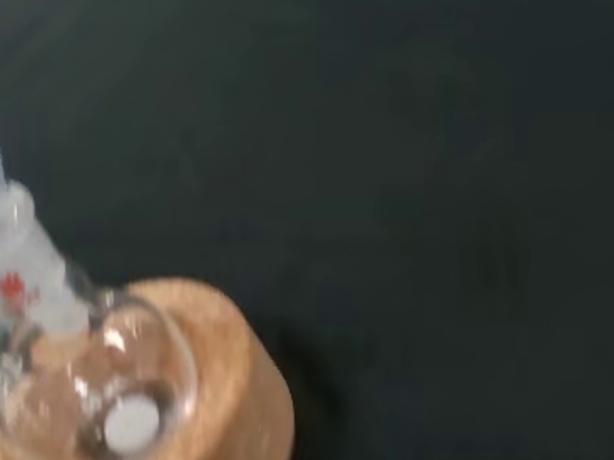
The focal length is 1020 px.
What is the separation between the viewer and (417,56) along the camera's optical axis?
37.4 centimetres

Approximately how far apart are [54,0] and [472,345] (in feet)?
1.197

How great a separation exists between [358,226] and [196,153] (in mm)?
92

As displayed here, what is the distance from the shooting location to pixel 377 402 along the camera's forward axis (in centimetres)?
26.5

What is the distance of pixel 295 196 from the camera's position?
34.1 cm

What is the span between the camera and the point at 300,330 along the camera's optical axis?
0.295 m

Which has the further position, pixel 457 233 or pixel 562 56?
pixel 562 56

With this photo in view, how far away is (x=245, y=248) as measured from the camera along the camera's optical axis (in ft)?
1.087

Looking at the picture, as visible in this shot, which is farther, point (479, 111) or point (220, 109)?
point (220, 109)

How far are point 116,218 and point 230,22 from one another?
0.123 metres

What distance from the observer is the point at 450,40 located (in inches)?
14.68

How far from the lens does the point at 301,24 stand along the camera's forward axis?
0.424 metres

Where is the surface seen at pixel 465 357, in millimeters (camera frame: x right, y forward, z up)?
(41, 265, -33)

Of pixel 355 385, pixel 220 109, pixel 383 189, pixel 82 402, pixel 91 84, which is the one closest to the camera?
pixel 82 402

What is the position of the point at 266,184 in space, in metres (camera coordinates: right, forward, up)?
(-0.014, 0.352, 0.016)

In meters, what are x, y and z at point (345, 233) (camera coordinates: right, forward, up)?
(0.012, 0.318, -0.001)

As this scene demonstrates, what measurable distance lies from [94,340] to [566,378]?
0.113 m

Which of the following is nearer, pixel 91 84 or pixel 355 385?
pixel 355 385

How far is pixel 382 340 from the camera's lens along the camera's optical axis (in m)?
0.280

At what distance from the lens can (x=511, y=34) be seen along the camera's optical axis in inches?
14.22

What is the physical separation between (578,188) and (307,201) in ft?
0.293

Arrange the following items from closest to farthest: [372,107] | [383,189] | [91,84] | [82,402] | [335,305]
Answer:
1. [82,402]
2. [335,305]
3. [383,189]
4. [372,107]
5. [91,84]

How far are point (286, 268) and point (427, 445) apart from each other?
8.5 cm
